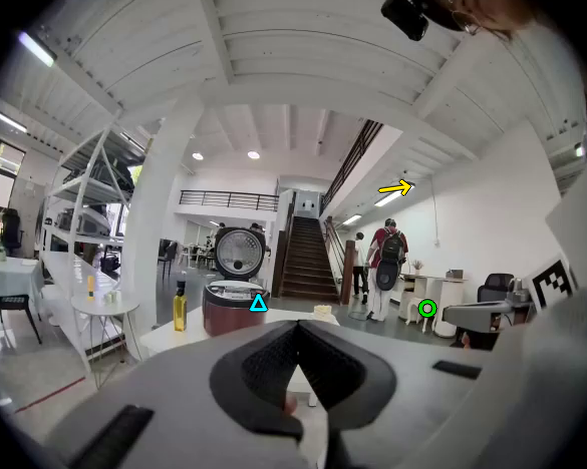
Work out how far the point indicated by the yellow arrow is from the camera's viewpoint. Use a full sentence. The distance between the lens and the point indicated by the yellow arrow is 2.15 m.
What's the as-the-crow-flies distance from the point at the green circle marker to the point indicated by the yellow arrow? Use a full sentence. Between the point at the green circle marker and the point indicated by the yellow arrow, the distance is 1.93 m.
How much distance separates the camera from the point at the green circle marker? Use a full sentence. The distance between the lens and the point at the green circle marker is 1.42 m.
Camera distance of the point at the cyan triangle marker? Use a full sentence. Relative to the camera, the point at the cyan triangle marker sits at a depth of 0.47 m.
